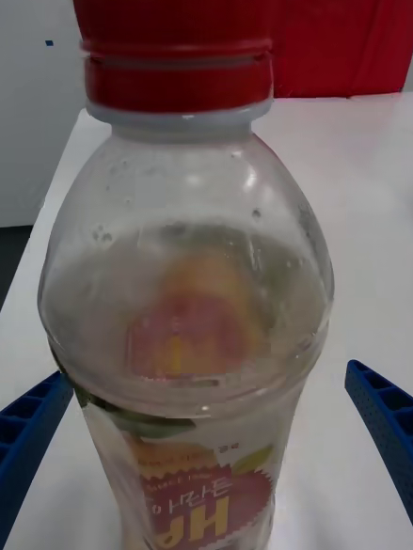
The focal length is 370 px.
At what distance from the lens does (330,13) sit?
74.2 centimetres

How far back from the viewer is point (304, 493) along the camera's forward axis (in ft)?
0.583

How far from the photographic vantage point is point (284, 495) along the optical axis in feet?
0.579

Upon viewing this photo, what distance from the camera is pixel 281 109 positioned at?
75.8cm

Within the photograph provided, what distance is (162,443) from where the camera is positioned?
0.073m

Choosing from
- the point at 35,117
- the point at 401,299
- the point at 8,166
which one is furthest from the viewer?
the point at 8,166

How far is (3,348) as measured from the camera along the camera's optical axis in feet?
0.816

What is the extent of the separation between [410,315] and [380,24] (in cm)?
76.7

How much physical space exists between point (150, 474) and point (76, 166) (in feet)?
1.606

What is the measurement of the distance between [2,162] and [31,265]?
4.528 ft

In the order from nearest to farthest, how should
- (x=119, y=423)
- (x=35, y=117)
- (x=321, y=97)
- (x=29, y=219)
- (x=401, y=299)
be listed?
(x=119, y=423)
(x=401, y=299)
(x=321, y=97)
(x=35, y=117)
(x=29, y=219)

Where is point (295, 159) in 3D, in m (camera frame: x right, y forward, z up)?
(0.131, 0.539, 0.170)

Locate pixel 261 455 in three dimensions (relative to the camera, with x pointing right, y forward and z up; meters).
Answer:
(0.013, 0.088, -0.043)

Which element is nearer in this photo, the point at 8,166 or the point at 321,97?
the point at 321,97

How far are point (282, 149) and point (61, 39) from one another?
1.043 metres

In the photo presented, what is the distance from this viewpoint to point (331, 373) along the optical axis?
0.235m

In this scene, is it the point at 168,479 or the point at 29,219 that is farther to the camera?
the point at 29,219

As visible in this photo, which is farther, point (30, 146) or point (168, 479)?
point (30, 146)

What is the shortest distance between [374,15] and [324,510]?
920mm

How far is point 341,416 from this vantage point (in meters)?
0.211

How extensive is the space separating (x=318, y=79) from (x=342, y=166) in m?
0.413

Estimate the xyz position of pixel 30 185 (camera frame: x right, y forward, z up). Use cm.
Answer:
(-72.9, 151.9, 37.1)

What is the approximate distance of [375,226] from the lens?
0.390 meters
